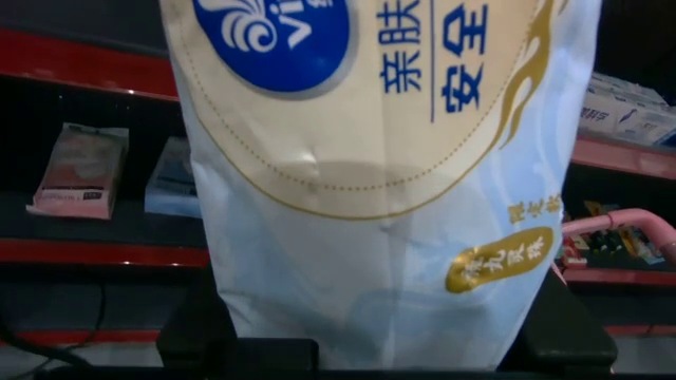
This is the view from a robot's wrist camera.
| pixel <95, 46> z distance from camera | 33 centimetres |
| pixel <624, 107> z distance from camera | 49 centimetres |
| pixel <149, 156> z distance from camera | 73 centimetres |
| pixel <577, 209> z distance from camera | 104 centimetres |
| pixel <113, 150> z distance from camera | 69 centimetres |
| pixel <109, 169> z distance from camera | 67 centimetres |
